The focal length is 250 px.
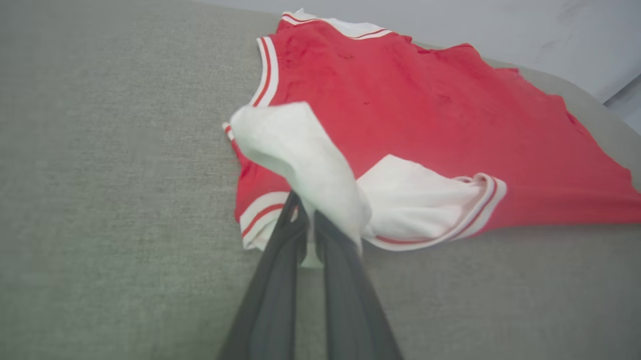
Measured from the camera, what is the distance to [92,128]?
16.5 centimetres

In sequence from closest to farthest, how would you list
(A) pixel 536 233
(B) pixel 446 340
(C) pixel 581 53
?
1. (B) pixel 446 340
2. (A) pixel 536 233
3. (C) pixel 581 53

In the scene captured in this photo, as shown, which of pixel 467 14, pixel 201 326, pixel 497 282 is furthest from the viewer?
pixel 467 14

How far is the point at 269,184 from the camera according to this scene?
150 mm

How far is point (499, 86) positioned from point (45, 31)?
1.637 ft

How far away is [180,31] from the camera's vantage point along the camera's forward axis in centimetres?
26.3

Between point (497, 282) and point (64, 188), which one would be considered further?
point (497, 282)

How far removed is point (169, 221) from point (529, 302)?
238mm

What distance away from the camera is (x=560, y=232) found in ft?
0.651

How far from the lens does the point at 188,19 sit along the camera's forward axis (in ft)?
0.939

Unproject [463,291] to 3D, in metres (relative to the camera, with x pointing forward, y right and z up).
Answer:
(0.154, 0.094, -0.077)

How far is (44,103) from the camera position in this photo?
0.565 ft

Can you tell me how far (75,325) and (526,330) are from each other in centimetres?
25.1

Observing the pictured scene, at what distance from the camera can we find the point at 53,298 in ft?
0.358

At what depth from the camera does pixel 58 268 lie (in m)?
0.116

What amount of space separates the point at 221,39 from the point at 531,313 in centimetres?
36.1

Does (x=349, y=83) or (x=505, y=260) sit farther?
(x=349, y=83)

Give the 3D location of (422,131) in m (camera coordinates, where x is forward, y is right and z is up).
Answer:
(0.214, 0.092, 0.035)

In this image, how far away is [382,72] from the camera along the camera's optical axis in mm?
262

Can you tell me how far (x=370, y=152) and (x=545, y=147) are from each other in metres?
0.202

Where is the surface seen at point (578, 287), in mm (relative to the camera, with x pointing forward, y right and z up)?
(176, 202, -90)

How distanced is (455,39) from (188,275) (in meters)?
0.738

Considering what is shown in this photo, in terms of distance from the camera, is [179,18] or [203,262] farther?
[179,18]
